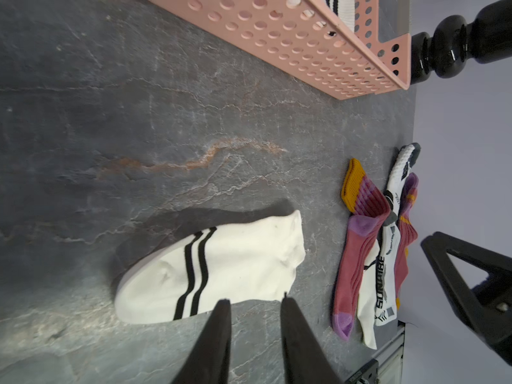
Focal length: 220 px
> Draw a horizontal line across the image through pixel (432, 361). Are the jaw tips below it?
No.
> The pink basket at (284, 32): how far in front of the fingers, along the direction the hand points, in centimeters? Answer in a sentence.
In the gripper's forward direction, the gap from the tips to the pink basket at (284, 32) measures 13.8cm.
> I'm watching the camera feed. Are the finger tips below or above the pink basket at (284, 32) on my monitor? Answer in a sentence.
In the picture, the finger tips are below the pink basket at (284, 32).
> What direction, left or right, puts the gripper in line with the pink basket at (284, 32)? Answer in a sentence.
The lateral correction needed for the pink basket at (284, 32) is to the right.
